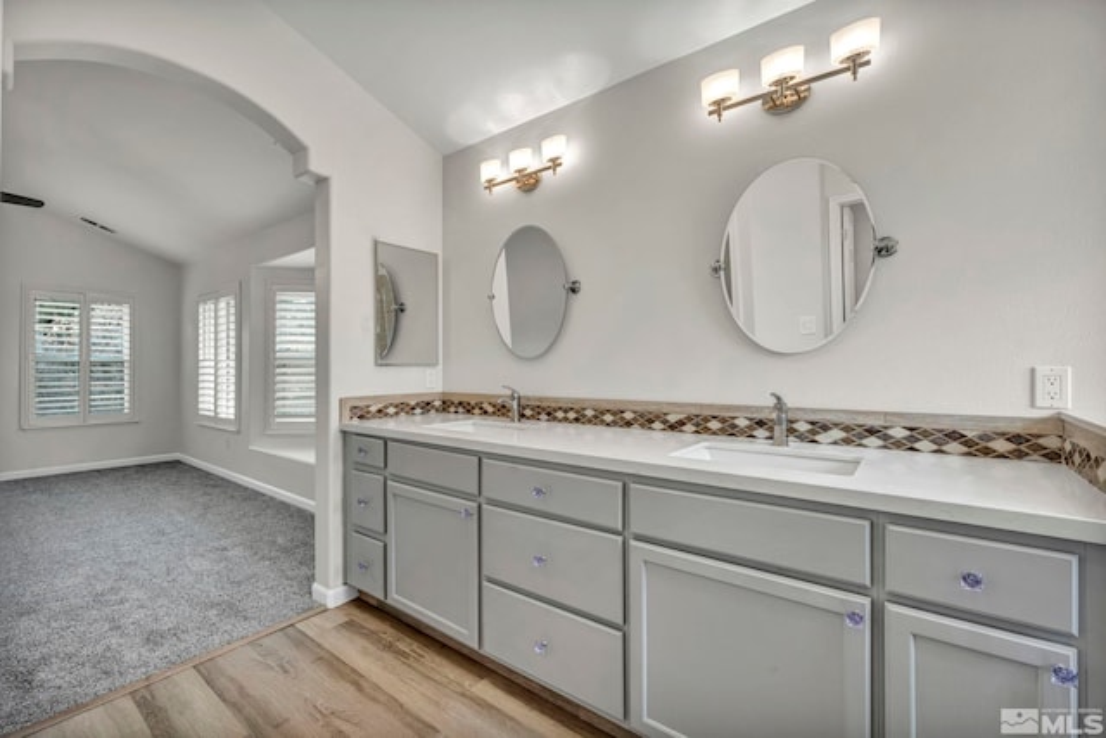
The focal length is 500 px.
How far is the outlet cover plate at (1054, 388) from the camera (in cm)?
143.7
